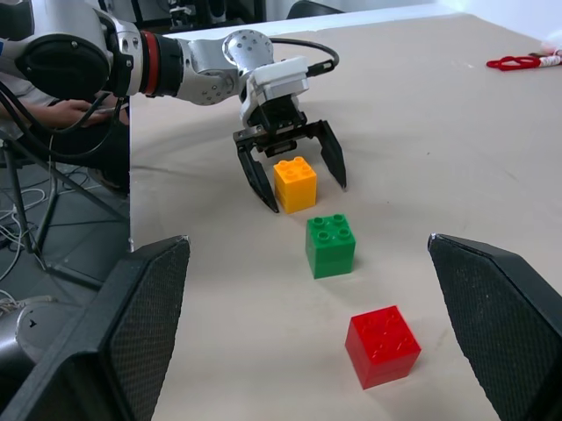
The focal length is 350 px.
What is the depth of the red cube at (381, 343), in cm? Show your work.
Real size: about 4.2 cm
Edge pixels: (368, 312), (396, 379)
Size in the image = sqrt((396 - 368)^2 + (379 - 312)^2) = 73 px
Depth = focal length * real size / size in the image = 350 * 4.2 / 73 = 20.1 cm
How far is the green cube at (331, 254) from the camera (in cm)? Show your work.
Real size: about 4.6 cm
Edge pixels: (326, 217), (335, 275)
Size in the image = sqrt((335 - 326)^2 + (275 - 217)^2) = 59 px
Depth = focal length * real size / size in the image = 350 * 4.6 / 59 = 27.3 cm
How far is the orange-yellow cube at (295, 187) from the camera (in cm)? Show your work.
Real size: about 4.9 cm
Edge pixels: (295, 158), (295, 211)
Size in the image = 211 - 158 = 53 px
Depth = focal length * real size / size in the image = 350 * 4.9 / 53 = 32.4 cm
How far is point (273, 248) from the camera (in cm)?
29.5
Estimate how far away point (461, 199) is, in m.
0.328
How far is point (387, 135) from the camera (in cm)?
41.7
